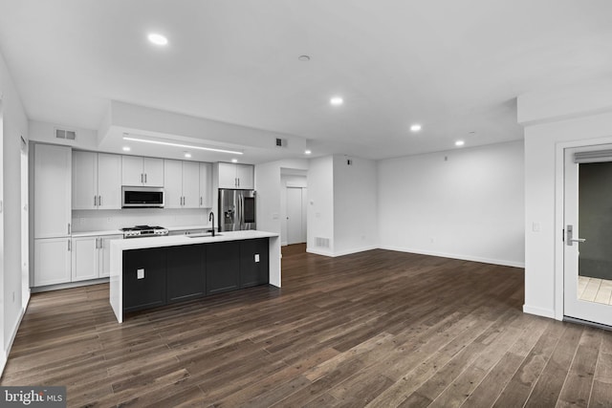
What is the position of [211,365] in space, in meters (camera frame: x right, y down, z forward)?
(-0.83, 1.42, 2.65)

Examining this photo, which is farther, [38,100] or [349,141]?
[349,141]

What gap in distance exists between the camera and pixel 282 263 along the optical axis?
7090mm

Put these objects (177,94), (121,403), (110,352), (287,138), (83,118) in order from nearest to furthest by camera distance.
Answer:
(121,403), (110,352), (177,94), (83,118), (287,138)

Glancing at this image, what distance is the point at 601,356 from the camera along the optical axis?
2801 mm

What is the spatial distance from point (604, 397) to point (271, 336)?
276 centimetres

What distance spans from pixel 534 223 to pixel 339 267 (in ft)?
12.0

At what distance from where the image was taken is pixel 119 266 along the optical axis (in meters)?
3.68

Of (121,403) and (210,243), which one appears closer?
(121,403)

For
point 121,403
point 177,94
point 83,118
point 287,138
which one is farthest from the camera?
point 287,138

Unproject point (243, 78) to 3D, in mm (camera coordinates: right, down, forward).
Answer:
(-657, -1314, 3158)

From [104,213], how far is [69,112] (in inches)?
97.3

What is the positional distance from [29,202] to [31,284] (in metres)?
1.31

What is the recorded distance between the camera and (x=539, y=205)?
12.6 feet

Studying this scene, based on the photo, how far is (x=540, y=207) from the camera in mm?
3824

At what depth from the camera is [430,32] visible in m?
2.33

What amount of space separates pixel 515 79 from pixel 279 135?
3.63 metres

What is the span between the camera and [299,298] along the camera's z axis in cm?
449

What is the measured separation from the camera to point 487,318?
12.2ft

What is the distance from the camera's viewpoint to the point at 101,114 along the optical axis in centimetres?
432

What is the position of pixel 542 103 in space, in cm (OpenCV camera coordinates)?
(277, -117, 352)

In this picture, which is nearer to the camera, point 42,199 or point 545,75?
point 545,75

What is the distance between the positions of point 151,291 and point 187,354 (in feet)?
5.21
